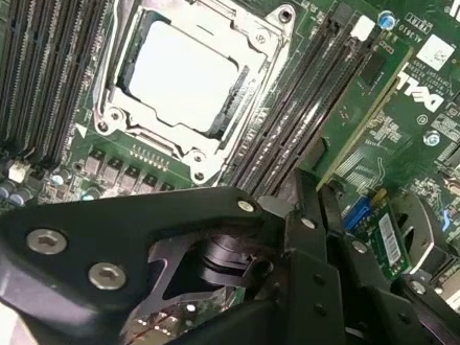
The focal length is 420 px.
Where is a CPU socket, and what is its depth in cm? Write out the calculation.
Position in the image: (186, 73)
Edges: (102, 49), (260, 100)
Apparent span = √((260 − 102)² + (100 − 49)²) = 166 px
Physical span ≈ 7.8 cm
Distance from the camera = focal length × physical span / apparent span = 420 × 7.8 / 166 = 19.7 cm
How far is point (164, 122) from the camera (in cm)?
20.8
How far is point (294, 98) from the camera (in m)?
0.202
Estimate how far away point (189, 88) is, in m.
0.196
